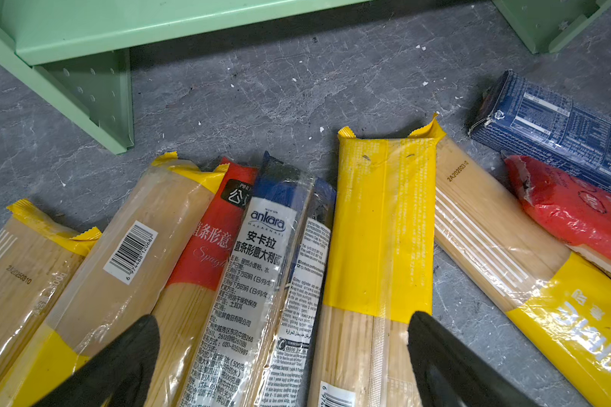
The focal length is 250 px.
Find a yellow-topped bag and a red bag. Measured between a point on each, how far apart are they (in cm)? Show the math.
Yellow-topped bag: pixel (379, 282), depth ~ 19.3 cm
Red bag: pixel (581, 214), depth ~ 19.8 cm
Offset in the image plane ~ 16.7 cm
Depth offset = 19.8 - 19.3 = 0.5 cm
Distance = sqrt(offset in the image plane**2 + depth offset**2) = sqrt(16.7**2 + 0.5**2) = 16.7 cm
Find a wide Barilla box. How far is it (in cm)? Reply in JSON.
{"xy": [531, 121], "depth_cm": 24.2}
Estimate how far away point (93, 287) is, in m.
0.182
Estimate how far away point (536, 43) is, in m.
0.307
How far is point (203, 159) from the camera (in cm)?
26.4
